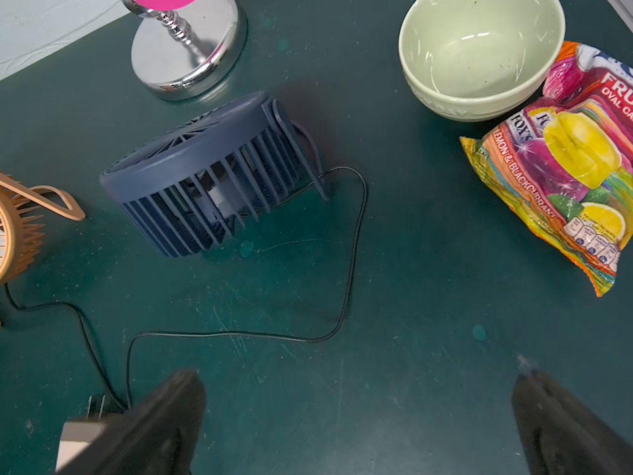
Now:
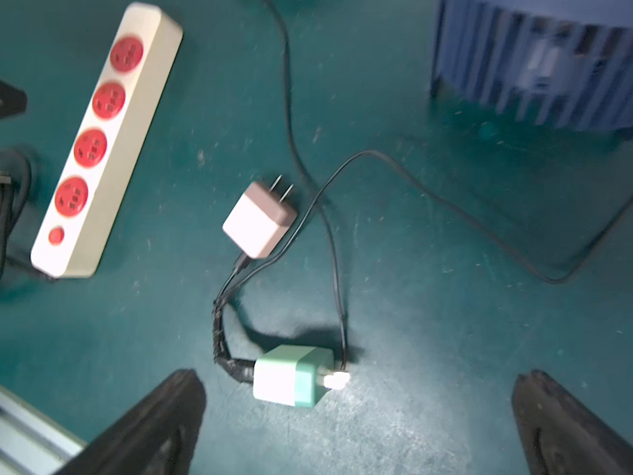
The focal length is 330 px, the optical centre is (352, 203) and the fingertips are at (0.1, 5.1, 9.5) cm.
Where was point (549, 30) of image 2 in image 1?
[195, 183]
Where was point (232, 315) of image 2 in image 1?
out of view
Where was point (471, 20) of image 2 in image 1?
[145, 212]
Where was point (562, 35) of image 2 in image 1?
[209, 177]
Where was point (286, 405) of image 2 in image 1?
out of view
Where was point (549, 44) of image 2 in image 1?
[205, 188]
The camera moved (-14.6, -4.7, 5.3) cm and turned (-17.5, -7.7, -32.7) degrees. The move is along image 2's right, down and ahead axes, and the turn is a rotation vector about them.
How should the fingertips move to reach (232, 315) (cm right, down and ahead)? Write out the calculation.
Same point in image 1: out of view, so can't triangulate
Depth ≈ 28.3 cm
Right of the camera ≈ -10.3 cm
Down from the camera ≈ 8.9 cm
Offset = (right, down, depth) - fingertips = (-10.3, 8.9, 28.3) - (0.1, 5.1, 9.5) = (-10.4, 3.8, 18.8) cm
If I closed now, would that point be between the fingertips? no
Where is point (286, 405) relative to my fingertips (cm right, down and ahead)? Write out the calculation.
Same point in image 1: out of view, so can't triangulate
Depth ≈ 26.0 cm
Right of the camera ≈ -5.3 cm
Down from the camera ≈ 14.9 cm
Offset = (right, down, depth) - fingertips = (-5.3, 14.9, 26.0) - (0.1, 5.1, 9.5) = (-5.4, 9.8, 16.5) cm
If I closed now, would that point be between the fingertips? no
